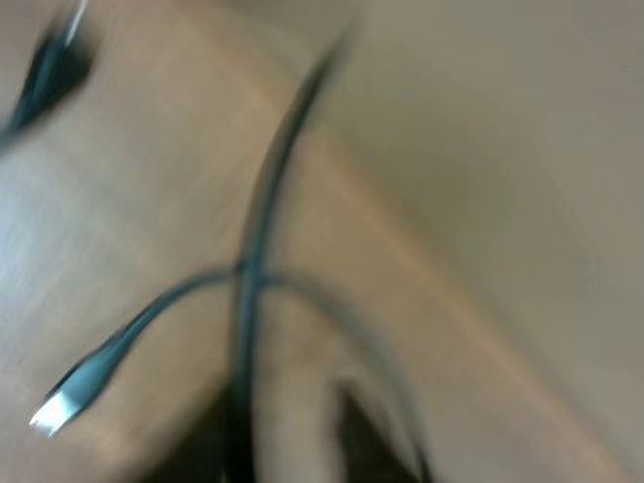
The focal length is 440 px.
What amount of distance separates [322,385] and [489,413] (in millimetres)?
126

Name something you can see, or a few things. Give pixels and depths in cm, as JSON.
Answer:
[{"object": "silver-tipped plug", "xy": [63, 395], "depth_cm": 16.6}]

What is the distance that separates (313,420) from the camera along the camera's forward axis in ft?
0.723

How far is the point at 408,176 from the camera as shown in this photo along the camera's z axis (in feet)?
0.879

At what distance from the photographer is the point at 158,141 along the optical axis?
0.202 metres

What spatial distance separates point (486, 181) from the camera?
239 mm

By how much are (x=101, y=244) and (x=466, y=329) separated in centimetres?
22.1

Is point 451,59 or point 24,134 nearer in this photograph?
point 24,134

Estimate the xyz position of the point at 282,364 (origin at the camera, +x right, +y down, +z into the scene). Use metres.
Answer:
(-0.020, 0.061, 0.217)

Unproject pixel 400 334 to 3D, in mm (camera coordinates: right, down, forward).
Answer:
(45, 54, 257)

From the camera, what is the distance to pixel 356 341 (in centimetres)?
24.1

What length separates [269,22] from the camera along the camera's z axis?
233 millimetres

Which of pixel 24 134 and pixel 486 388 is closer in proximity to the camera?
pixel 24 134

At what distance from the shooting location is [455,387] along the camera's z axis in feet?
0.896

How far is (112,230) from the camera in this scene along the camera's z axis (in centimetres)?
18.5

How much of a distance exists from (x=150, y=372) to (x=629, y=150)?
0.221 m

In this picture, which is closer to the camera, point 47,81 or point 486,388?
point 47,81

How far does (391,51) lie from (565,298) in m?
0.182
